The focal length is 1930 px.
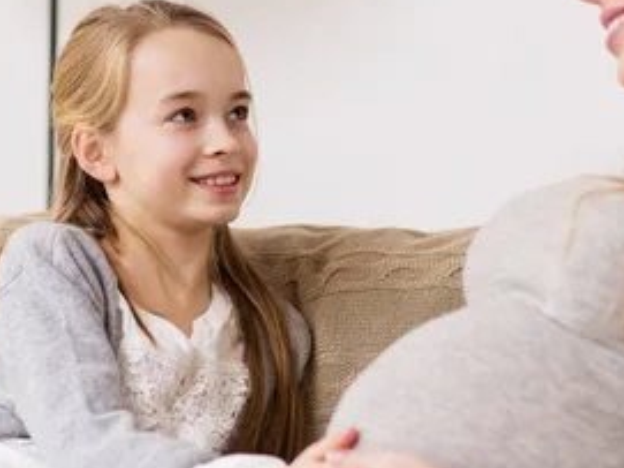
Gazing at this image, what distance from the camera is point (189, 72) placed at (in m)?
1.97

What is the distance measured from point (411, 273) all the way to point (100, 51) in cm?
41

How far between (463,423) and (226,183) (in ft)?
1.99

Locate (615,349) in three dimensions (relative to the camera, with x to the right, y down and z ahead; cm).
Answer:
(23, 9, 144)

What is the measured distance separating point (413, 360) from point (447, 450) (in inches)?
3.9

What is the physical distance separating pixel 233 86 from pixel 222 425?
1.15ft

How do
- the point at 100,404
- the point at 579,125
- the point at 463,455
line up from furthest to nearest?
the point at 579,125
the point at 100,404
the point at 463,455

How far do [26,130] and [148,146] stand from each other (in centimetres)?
132

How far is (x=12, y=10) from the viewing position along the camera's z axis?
325cm

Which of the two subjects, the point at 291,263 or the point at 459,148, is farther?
the point at 459,148

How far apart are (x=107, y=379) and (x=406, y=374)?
0.40 metres

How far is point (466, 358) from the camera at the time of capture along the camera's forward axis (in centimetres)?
147

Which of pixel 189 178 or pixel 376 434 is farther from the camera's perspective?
pixel 189 178

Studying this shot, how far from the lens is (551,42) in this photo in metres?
2.86

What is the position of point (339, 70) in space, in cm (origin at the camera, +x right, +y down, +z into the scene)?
(4, -26, 302)

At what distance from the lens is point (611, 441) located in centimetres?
142

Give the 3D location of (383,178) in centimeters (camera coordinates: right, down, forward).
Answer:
(11, -9, 300)

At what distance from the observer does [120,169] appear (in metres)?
2.00

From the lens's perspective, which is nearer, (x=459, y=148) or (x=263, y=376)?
(x=263, y=376)

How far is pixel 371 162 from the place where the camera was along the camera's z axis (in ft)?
9.85

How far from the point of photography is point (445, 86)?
294 cm

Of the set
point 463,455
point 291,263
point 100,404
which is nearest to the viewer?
point 463,455

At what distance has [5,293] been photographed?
1.89 meters
